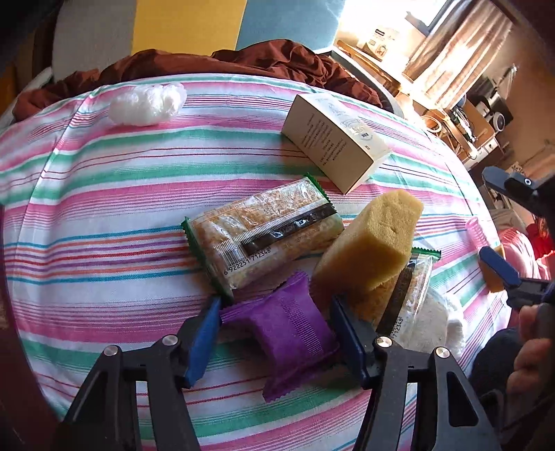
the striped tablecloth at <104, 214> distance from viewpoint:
0.116 m
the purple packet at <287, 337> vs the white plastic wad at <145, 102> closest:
the purple packet
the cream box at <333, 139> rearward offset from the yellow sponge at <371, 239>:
0.068 m
